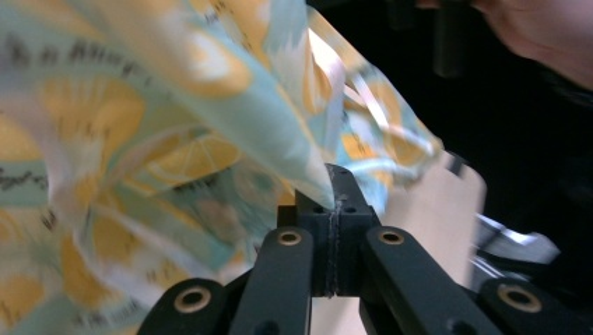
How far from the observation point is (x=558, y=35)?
0.569ft

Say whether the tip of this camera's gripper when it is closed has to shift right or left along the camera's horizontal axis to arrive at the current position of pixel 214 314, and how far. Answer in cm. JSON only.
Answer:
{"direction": "left", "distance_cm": 2.4}

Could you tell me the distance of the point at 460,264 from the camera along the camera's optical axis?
1.030ft

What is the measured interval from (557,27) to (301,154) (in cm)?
18.3

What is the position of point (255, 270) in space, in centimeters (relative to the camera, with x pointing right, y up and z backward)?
(-0.8, -2.1, -6.2)

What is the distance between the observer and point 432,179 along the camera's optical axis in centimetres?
38.3

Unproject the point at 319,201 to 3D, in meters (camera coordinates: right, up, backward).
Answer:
(0.007, -0.010, -0.093)

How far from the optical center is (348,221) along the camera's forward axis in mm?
84

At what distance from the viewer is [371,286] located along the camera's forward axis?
77 mm

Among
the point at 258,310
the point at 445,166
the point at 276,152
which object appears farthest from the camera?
the point at 445,166

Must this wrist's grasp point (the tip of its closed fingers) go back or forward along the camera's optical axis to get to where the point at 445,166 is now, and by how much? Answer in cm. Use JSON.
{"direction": "forward", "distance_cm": 29.8}

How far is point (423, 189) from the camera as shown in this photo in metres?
0.36

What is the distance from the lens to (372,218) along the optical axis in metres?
0.09

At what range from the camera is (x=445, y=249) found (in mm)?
318

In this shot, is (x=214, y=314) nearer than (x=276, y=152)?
Yes

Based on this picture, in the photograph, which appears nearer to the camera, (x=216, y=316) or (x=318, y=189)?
(x=216, y=316)

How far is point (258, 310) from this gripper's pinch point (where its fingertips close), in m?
0.07

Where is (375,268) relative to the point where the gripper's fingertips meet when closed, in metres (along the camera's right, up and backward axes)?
(0.008, -0.015, 0.045)

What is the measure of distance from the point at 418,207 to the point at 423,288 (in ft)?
1.01

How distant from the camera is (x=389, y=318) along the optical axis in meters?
0.07

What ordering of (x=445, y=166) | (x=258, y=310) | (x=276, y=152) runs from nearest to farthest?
(x=258, y=310)
(x=276, y=152)
(x=445, y=166)

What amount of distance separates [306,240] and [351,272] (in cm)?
2.2

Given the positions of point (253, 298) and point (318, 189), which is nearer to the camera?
point (253, 298)

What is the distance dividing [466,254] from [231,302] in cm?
33.5

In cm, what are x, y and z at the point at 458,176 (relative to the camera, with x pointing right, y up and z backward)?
(21.8, -1.2, -40.8)

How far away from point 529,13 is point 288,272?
206 mm
